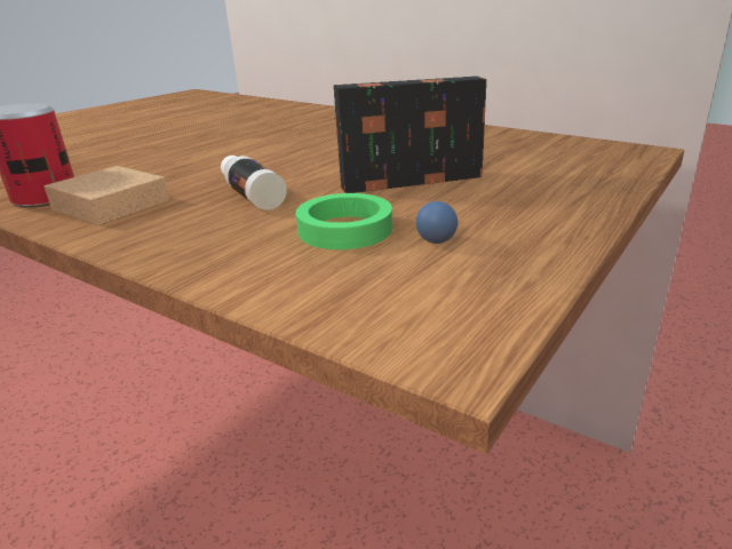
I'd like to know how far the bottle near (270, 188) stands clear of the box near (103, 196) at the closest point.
approx. 7cm
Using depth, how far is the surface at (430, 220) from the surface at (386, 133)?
approx. 20cm
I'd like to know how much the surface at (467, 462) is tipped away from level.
approx. 0 deg
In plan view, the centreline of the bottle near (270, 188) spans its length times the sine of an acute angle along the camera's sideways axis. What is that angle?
approx. 29 deg
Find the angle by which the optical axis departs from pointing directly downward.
approx. 63 deg
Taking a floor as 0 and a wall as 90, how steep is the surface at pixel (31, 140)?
approx. 90 deg
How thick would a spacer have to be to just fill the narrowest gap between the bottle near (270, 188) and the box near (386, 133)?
approx. 8cm
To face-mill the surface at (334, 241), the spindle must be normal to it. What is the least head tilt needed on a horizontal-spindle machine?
approx. 0 deg
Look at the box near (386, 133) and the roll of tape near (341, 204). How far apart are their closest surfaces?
approx. 7cm
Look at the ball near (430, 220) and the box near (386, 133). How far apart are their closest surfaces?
approx. 16cm
